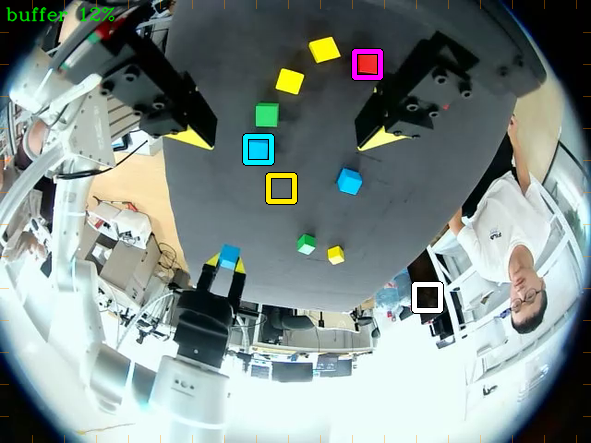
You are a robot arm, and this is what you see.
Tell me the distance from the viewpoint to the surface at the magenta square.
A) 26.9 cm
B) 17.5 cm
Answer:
B
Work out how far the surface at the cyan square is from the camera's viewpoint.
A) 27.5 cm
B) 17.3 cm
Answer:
A
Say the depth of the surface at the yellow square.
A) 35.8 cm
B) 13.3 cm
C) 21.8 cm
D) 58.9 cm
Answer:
A
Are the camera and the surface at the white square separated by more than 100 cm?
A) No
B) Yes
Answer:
B
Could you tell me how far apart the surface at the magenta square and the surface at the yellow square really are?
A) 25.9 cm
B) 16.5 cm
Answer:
A
